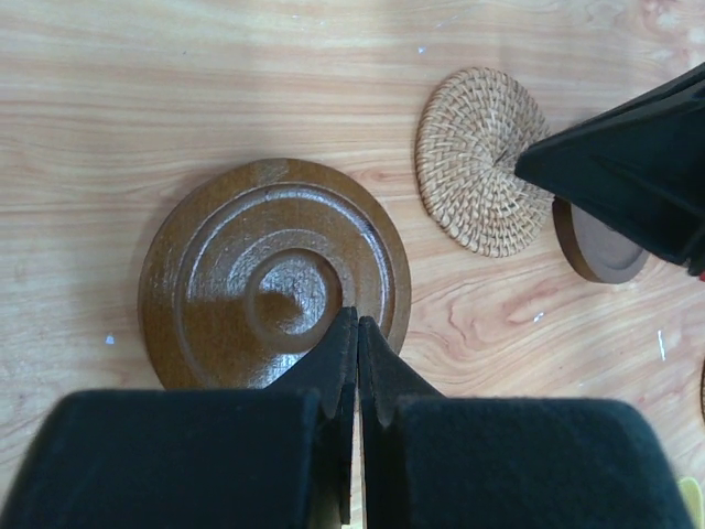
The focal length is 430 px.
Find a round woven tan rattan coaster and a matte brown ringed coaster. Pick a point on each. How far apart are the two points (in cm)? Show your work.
Round woven tan rattan coaster: pixel (480, 118), depth ≈ 22.3 cm
Matte brown ringed coaster: pixel (280, 243), depth ≈ 16.4 cm
Offset across the image ≈ 11.6 cm
Depth offset = 22.3 - 16.4 = 5.9 cm
Straight-line distance = √(offset across the image² + depth offset²) = √(11.6² + 5.9²) = 13.0 cm
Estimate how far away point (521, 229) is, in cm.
23.6
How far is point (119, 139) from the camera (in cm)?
14.2
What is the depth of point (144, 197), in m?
0.15
